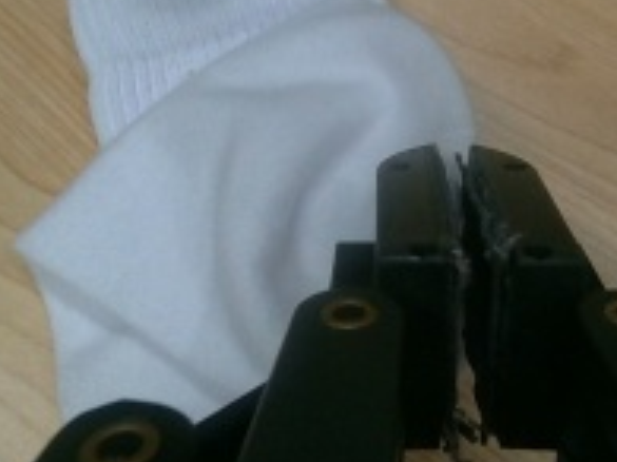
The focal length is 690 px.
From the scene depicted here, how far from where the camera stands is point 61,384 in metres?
0.133

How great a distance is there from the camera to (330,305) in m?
0.074

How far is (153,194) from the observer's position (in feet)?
0.398

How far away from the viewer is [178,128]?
0.412 ft

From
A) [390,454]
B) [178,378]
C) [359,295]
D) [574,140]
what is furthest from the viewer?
[574,140]

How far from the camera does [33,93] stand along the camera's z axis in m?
0.162

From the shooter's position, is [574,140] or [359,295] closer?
[359,295]

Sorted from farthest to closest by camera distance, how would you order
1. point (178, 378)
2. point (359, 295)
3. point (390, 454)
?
point (178, 378)
point (359, 295)
point (390, 454)

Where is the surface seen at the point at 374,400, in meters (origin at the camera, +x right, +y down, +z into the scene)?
(0.006, 0.015, 0.061)

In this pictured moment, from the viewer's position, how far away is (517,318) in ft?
0.249

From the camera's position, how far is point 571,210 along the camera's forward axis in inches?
5.52

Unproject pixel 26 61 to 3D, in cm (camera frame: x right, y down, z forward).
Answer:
(-6.5, -4.0, 16.5)

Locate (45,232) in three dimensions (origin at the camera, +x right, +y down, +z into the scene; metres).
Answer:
(-0.046, 0.000, 0.128)

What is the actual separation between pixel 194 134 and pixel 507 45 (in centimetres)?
7.7

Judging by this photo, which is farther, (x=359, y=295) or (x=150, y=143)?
(x=150, y=143)

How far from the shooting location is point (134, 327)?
11.6cm

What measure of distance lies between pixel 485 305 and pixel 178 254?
0.055 metres

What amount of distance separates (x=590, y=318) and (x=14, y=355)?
11.5cm

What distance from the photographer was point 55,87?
0.162m

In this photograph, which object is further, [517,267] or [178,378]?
[178,378]

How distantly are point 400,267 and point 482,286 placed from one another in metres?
0.013

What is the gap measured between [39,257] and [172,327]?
0.105 feet

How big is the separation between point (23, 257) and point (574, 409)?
11.5 centimetres
